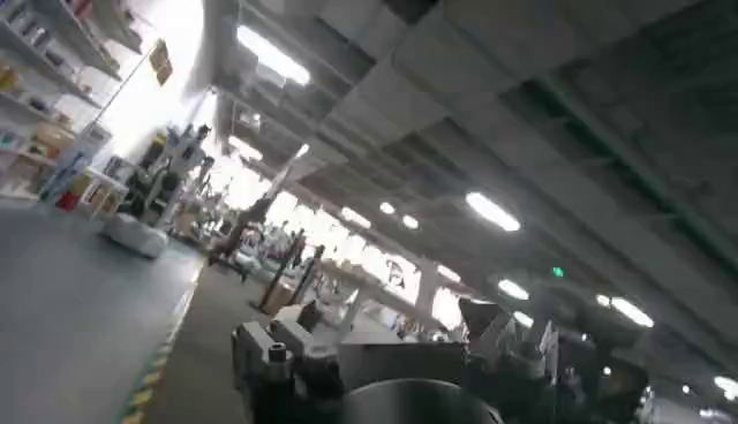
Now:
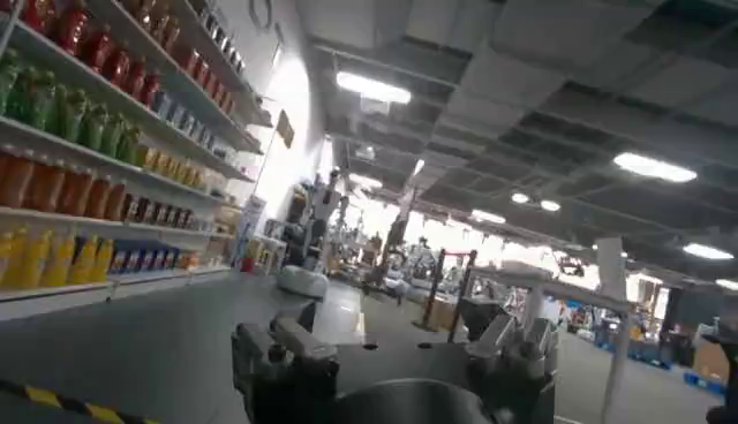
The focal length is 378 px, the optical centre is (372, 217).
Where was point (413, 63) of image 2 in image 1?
[319, 48]
